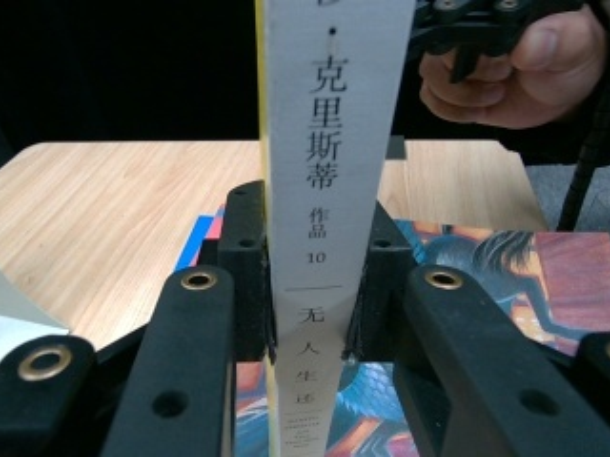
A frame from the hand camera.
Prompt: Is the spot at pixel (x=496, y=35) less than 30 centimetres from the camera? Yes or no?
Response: yes

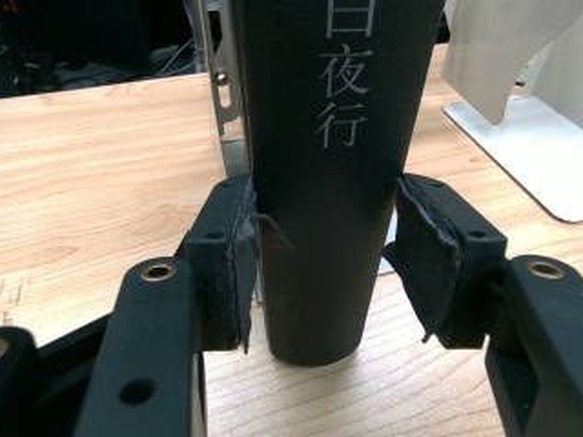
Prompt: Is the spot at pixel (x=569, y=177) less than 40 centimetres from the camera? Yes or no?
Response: yes

